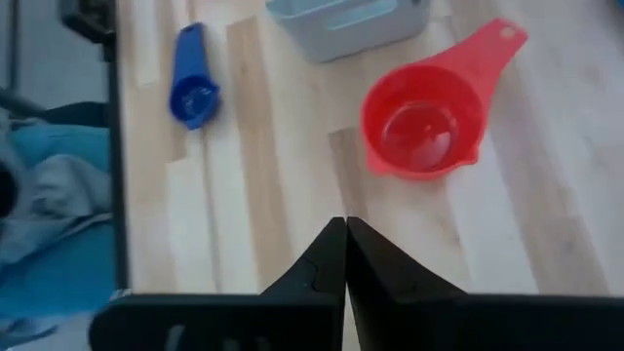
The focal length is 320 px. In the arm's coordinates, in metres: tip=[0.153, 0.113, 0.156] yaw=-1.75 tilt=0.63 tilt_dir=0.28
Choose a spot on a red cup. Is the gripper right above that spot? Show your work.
Red cup: pixel (425, 107)
Going straight down, the gripper lands at: (391, 238)
Offset right in the image ≈ 0.033 m
Offset up in the image ≈ 0.108 m
Image right, in the arm's axes = (cos(yaw), sin(yaw)) = (cos(-1.75), sin(-1.75)) = (-0.178, -0.984)
Image up, in the arm's axes = (-sin(yaw), cos(yaw)) = (0.984, -0.178)
Move = offset right × image right + offset up × image up = 0.033 × (-0.178, -0.984) + 0.108 × (0.984, -0.178) = (0.100, -0.052) m
New position = tip + move = (0.153, 0.113) + (0.100, -0.052) = (0.253, 0.061) m
Length of the move = √(0.100² + (-0.052)²) = 0.113 m
Lined up (within 0.02 m)? 0.113 ≥ 0.02, so no
